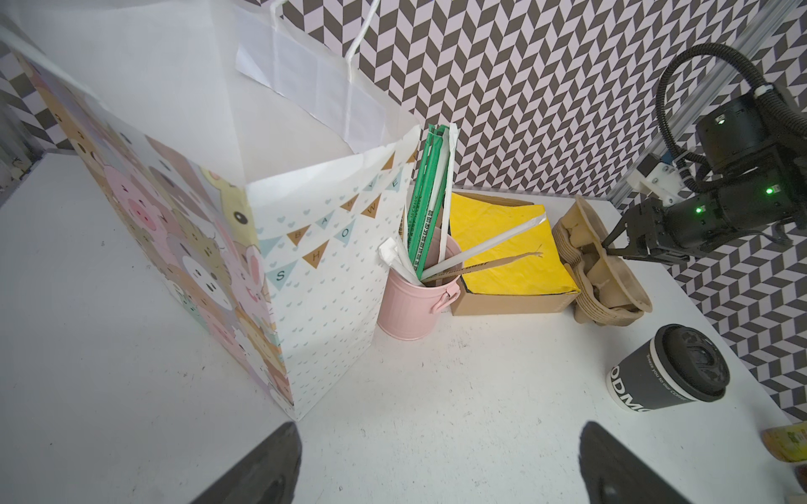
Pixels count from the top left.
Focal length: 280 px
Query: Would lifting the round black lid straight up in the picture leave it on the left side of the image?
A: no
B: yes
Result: A
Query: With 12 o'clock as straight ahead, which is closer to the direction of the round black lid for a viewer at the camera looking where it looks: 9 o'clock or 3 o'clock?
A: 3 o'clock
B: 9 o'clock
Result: A
